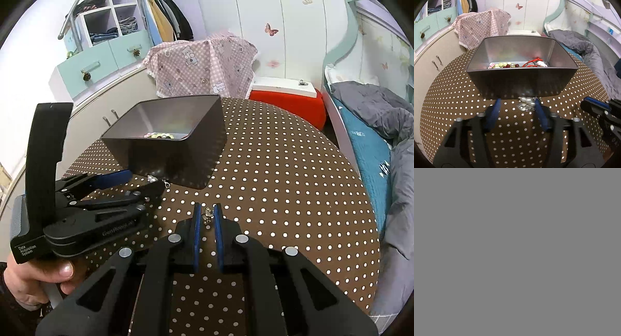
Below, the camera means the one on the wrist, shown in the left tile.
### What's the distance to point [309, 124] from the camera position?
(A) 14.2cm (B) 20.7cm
(B)

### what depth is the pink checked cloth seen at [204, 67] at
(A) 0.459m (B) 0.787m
(B)

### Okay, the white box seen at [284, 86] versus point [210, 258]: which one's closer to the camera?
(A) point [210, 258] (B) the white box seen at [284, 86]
(A)

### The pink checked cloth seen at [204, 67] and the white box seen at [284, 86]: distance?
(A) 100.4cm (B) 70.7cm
(B)

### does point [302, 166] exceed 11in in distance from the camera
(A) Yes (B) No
(B)

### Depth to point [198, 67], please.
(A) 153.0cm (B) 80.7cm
(B)

